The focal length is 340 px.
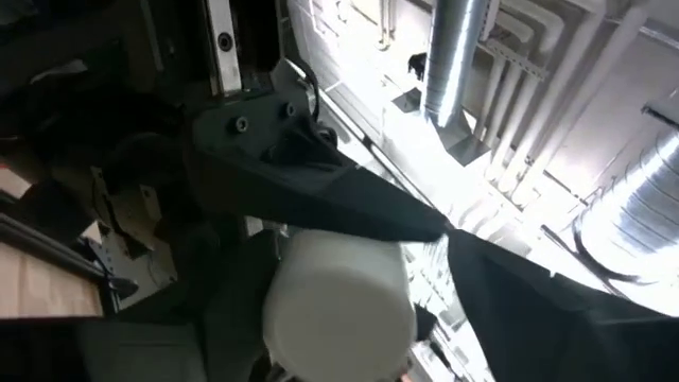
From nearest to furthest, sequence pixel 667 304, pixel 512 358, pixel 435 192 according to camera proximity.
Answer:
pixel 512 358
pixel 667 304
pixel 435 192

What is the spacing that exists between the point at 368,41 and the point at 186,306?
3865mm

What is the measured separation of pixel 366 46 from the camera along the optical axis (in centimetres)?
363.7

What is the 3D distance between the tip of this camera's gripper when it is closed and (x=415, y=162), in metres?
3.343

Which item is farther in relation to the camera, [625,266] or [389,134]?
[389,134]

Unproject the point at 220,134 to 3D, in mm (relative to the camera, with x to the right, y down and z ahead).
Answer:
(-38, -18, 113)

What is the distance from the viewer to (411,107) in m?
2.918

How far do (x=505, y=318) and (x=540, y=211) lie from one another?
3.394m

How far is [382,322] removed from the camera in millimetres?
86

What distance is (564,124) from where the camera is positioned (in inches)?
87.13

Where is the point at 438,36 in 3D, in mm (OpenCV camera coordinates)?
(627, -932, 2103)

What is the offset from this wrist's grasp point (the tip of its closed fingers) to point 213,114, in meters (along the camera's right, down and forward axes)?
(-0.050, -0.042, 0.001)

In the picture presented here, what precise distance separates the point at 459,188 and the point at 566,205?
819mm

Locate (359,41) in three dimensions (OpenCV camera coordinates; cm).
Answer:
(24.3, -157.2, 368.8)

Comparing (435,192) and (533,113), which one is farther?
(435,192)

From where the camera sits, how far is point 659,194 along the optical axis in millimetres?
1710

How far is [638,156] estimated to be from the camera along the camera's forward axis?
6.515ft

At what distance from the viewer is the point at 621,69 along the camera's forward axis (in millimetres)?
1769

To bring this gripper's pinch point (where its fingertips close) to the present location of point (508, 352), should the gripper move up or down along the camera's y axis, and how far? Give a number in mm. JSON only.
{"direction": "down", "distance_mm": 18}

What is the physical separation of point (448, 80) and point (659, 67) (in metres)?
1.064

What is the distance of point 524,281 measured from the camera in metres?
0.071

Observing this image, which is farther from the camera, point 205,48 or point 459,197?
point 459,197

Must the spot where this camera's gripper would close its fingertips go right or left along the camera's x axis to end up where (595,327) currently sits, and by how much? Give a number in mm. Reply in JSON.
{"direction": "right", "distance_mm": 31}

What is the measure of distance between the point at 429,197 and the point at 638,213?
1876mm

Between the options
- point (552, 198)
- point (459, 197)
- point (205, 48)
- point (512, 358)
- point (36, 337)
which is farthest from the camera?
point (459, 197)

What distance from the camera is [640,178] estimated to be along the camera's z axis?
1.779 metres

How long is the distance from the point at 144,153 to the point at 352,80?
4042 millimetres
